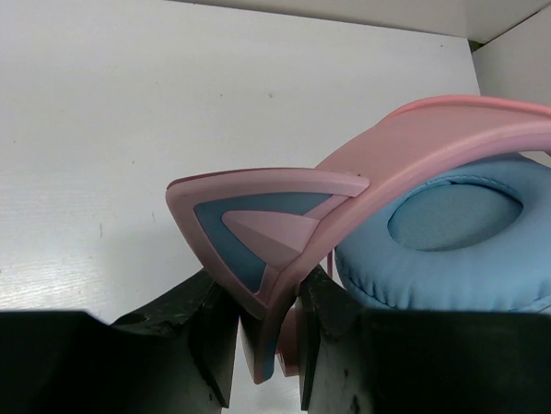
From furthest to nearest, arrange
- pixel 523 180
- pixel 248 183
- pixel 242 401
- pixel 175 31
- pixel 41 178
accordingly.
pixel 175 31
pixel 242 401
pixel 41 178
pixel 523 180
pixel 248 183

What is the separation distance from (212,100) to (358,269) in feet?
1.545

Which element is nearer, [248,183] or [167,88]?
[248,183]

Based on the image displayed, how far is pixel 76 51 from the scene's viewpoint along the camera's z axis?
47.4cm

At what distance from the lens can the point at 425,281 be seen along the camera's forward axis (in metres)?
0.110

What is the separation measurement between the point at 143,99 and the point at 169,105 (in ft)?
0.113

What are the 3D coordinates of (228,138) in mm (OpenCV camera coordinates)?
(-69, -101, 541)

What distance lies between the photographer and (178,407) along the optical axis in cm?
6.8

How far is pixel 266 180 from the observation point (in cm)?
9.0

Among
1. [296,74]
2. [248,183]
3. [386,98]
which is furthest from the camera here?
[386,98]

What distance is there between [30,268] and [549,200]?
0.484 metres

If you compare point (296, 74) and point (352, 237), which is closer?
point (352, 237)

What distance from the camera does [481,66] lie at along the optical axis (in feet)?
2.753

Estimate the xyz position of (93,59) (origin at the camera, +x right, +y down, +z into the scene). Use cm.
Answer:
(-24.0, -19.4, 48.1)

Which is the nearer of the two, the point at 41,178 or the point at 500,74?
the point at 41,178

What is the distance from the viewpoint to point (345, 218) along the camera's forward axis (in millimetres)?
99

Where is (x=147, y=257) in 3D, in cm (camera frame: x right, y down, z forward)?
(-16.5, 6.6, 47.0)

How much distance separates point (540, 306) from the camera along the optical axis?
101mm

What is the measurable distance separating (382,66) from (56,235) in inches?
24.17

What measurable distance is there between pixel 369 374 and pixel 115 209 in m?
0.478

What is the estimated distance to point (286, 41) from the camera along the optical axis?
60.9 centimetres

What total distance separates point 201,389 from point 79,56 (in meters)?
0.519

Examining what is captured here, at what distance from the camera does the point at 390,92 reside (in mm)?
690
